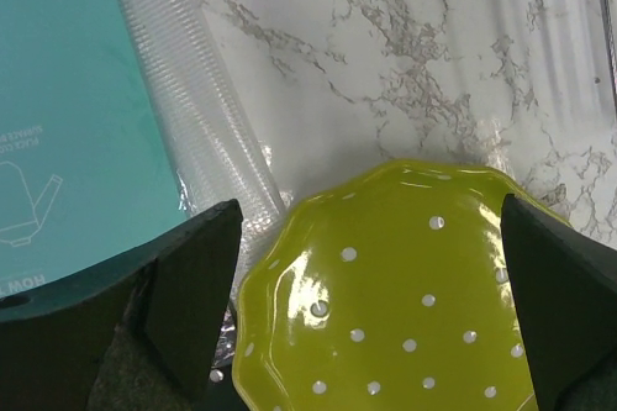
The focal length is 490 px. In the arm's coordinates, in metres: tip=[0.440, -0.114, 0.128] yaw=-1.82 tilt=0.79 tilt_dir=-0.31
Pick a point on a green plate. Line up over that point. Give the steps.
Green plate: pixel (391, 333)
Spot straight below the gripper: (360, 171)
Offset right in the image: about 0.016 m
Offset up in the image: about -0.093 m
Image right, in the arm's axes = (cos(yaw), sin(yaw)) = (cos(-1.82), sin(-1.82)) = (-0.247, -0.969)
Image up, in the arm's axes = (-sin(yaw), cos(yaw)) = (0.969, -0.247)
Move = offset right * image right + offset up * image up = 0.016 * (-0.247, -0.969) + (-0.093) * (0.969, -0.247) = (-0.094, 0.007) m
Goal = tip + move = (0.440, -0.114) + (-0.094, 0.007) = (0.346, -0.107) m
Distance to move = sqrt((-0.094)^2 + 0.007^2) = 0.094 m
Lined up already (within 0.02 m)? 0.094 >= 0.02, so no
